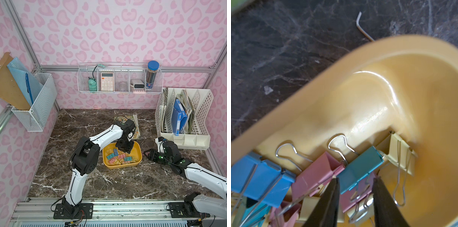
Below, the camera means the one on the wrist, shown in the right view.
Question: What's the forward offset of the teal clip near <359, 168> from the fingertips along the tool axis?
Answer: 1.1 in

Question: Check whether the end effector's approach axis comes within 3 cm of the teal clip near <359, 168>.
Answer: yes

